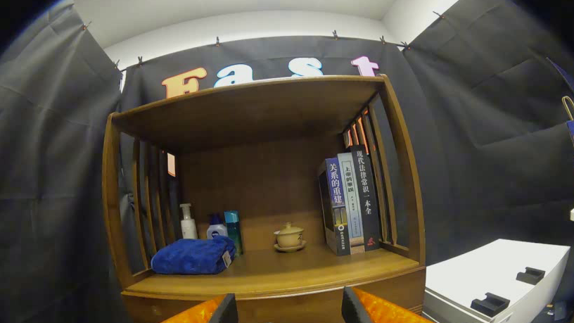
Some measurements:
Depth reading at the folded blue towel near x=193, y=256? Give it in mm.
Around 423 millimetres
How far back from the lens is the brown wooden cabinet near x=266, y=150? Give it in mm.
Around 743 millimetres
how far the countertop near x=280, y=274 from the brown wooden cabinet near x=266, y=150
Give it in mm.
Around 456 millimetres
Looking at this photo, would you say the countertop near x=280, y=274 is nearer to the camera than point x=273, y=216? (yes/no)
Yes
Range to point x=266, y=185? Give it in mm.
Around 715 millimetres
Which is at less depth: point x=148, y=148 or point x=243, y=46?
Point x=148, y=148
